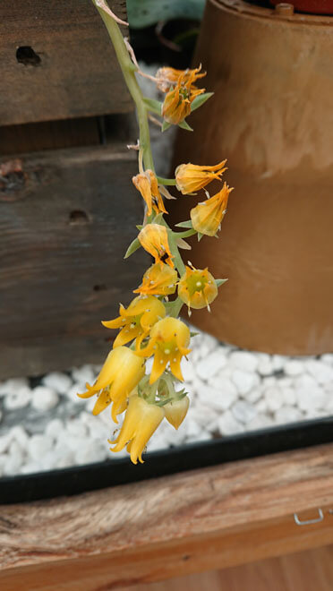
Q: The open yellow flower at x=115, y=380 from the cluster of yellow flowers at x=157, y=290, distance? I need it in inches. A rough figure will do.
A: 1 inch
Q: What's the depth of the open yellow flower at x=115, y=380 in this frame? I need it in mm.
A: 178 millimeters
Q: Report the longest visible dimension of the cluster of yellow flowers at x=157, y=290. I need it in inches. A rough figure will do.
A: 3 inches
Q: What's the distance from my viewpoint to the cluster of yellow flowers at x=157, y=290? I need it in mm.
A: 174 millimeters
